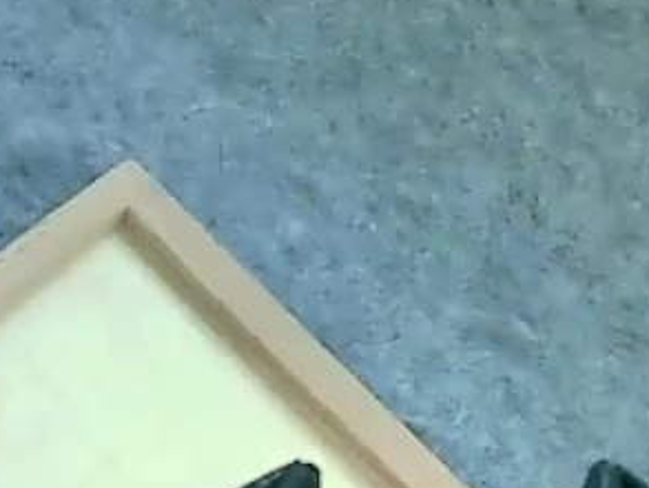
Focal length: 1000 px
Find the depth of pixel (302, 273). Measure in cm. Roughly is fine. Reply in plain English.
Measured from the camera, pixel (302, 273) is 24 centimeters away.
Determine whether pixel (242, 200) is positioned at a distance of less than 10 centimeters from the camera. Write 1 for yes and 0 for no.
0
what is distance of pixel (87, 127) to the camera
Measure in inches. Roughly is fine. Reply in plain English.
In camera coordinates, pixel (87, 127) has a depth of 10 inches.
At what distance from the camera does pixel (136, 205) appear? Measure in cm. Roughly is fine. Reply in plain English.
Measured from the camera, pixel (136, 205) is 23 centimeters away.
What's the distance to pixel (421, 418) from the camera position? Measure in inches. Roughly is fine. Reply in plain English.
Looking through the camera, pixel (421, 418) is about 9 inches away.
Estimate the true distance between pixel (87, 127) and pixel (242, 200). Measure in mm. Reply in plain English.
The distance separating pixel (87, 127) and pixel (242, 200) is roughly 40 millimeters.
